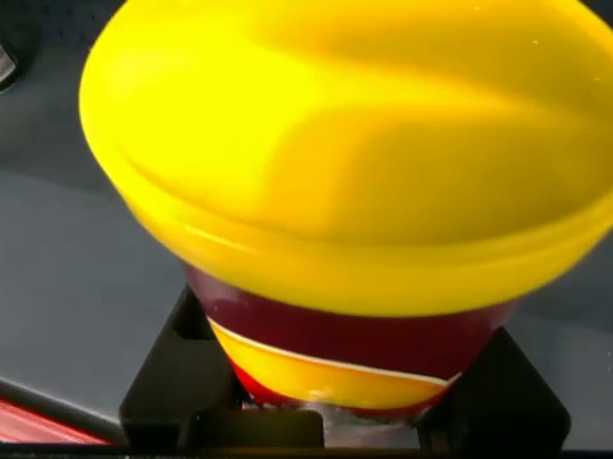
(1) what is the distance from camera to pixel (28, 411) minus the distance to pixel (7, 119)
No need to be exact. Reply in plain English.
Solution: That's about -11 centimeters.
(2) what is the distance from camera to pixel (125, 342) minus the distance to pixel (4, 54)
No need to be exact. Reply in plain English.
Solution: That's about -10 centimeters.
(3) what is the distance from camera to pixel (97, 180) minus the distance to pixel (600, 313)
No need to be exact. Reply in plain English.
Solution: That's about 4 centimeters.
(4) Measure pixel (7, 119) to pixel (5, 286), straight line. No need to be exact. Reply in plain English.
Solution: I get 16 centimeters.
